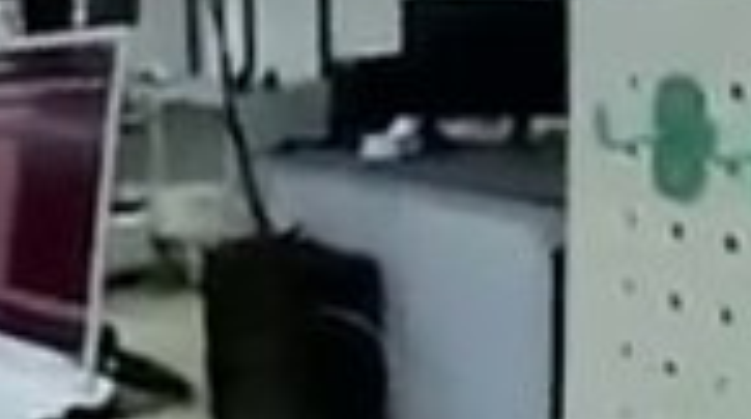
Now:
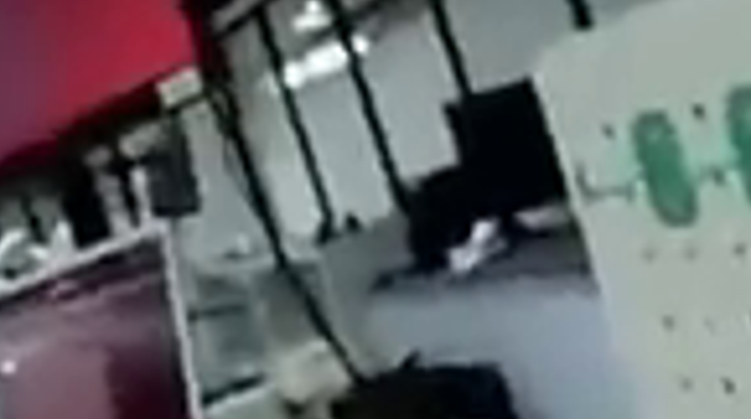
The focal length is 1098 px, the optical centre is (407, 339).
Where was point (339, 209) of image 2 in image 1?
[262, 63]
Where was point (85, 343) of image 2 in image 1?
[1, 130]
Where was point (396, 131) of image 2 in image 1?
[343, 5]
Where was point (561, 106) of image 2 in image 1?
[587, 43]
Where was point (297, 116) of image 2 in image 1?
out of view
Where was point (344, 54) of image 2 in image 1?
out of view
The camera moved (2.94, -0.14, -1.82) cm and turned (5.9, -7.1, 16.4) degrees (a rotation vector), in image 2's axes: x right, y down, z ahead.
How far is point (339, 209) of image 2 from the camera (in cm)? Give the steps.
Match in image 1: (262, 63)
Lens distortion: too large to triangulate
Depth ≈ 596.8 cm
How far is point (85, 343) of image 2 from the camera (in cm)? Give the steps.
Match in image 1: (1, 130)
Lens distortion: too large to triangulate
Depth ≈ 83.4 cm
